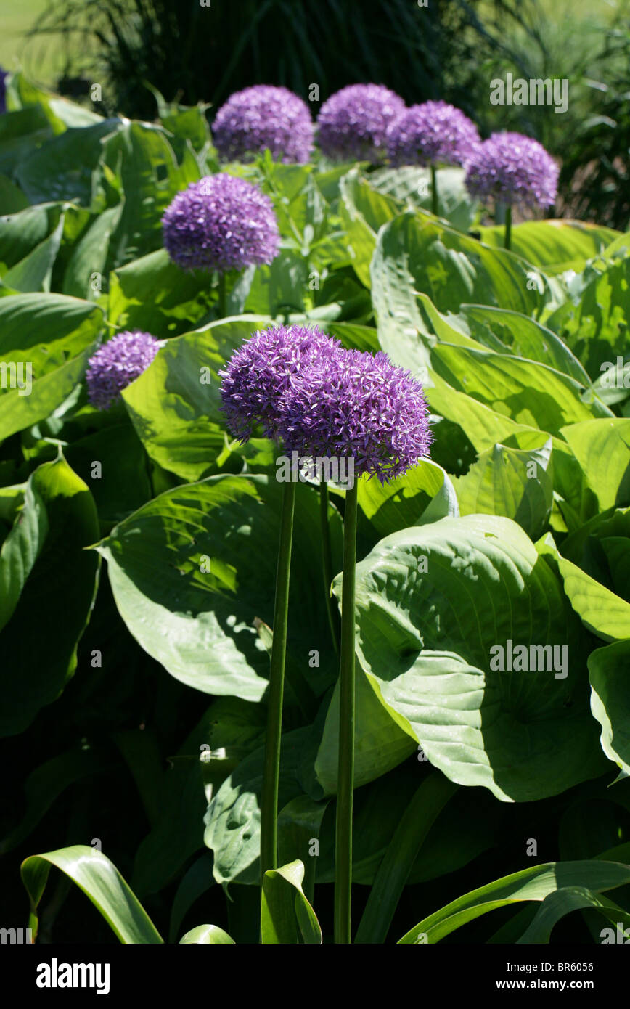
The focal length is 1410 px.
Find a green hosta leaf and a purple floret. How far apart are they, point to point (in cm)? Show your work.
Green hosta leaf: pixel (459, 644), depth ~ 110.7 cm
Purple floret: pixel (358, 414), depth ~ 88.4 cm
Gap in the image plane ~ 18.7 cm
Depth gap = 110.7 - 88.4 = 22.3 cm
Distance = sqrt(gap in the image plane**2 + depth gap**2) = sqrt(18.7**2 + 22.3**2) = 29.1 cm
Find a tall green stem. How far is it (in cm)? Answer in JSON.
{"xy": [346, 734], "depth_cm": 92.5}
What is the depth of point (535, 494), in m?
1.19
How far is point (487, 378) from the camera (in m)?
1.29
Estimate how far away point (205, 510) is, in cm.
128.9
